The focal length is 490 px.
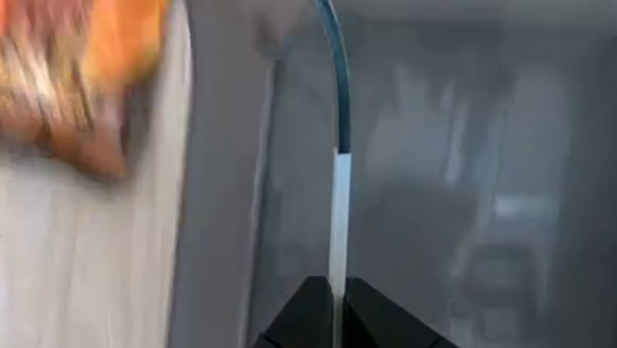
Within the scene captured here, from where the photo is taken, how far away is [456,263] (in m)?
0.165

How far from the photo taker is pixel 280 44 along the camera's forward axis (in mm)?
177

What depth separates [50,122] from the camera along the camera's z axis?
17.2 centimetres

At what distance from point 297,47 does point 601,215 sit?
0.380 ft

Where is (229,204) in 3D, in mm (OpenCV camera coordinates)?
(-29, 11, 175)

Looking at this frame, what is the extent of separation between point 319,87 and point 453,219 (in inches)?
2.55

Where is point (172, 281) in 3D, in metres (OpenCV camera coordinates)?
(-0.051, 0.040, 0.177)

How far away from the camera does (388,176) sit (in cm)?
17.0

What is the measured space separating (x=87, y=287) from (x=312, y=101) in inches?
4.37

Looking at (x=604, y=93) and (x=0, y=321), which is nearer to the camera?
(x=604, y=93)

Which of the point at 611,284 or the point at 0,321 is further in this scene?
the point at 0,321

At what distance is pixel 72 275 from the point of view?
0.181 m

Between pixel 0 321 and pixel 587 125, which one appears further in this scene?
pixel 0 321

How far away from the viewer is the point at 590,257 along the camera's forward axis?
16.0 centimetres

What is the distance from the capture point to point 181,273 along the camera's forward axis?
0.578ft

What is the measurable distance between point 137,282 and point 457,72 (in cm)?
13.8

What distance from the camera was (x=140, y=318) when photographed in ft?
0.582

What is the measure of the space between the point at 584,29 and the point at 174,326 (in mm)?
174

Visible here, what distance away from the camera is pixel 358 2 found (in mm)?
175

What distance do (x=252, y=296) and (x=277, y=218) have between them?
0.030 m

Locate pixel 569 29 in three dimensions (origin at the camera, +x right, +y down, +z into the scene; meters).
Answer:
(0.085, -0.047, 0.166)
